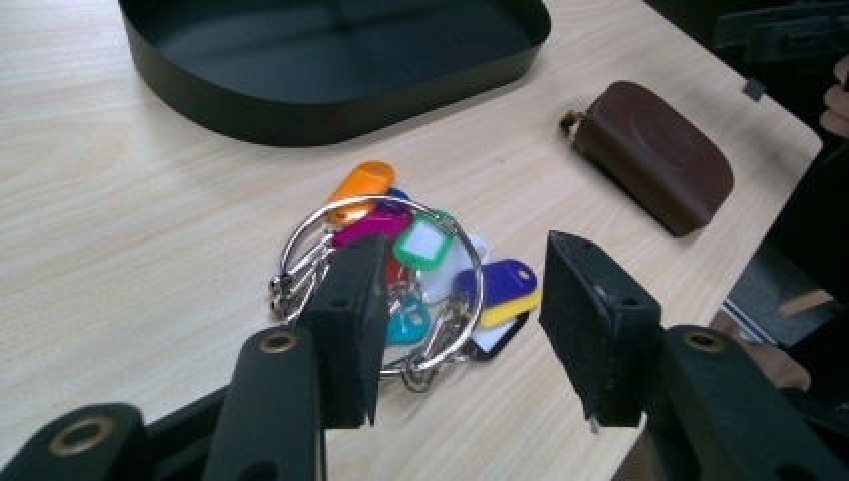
Which half of the frame is the worse place to drop a tool that must not touch the brown wallet, right or left?
a: left
b: right
b

To slide the brown wallet toward the centre of the photo, which side of it should I push, right or left?
a: left
b: right
b

